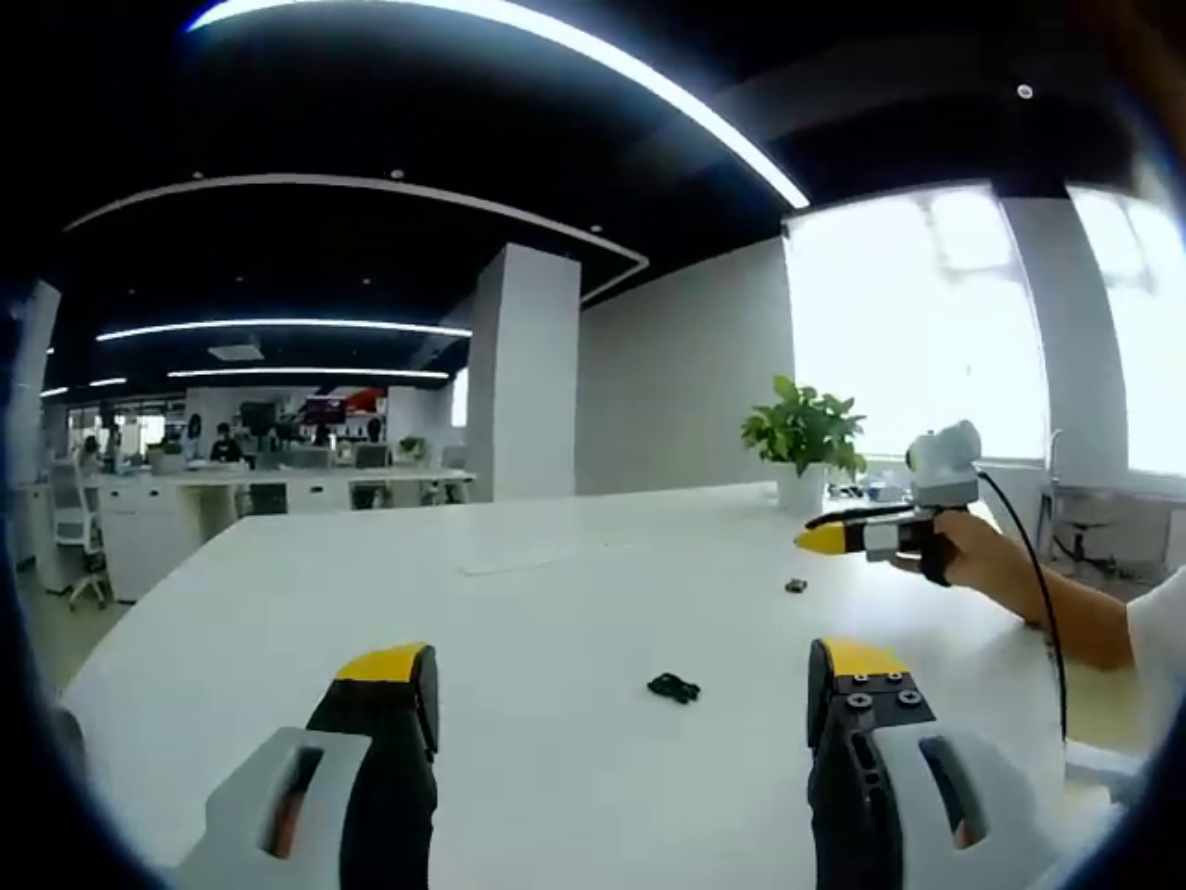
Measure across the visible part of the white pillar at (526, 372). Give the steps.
Actual span: about 90.7 cm
Opposite edges: (469, 371), (575, 374)
Apparent span = sqrt((575 - 469)^2 + (374 - 371)^2) = 106 px
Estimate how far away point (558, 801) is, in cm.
12.8
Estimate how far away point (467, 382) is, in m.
3.262
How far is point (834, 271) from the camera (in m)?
2.131
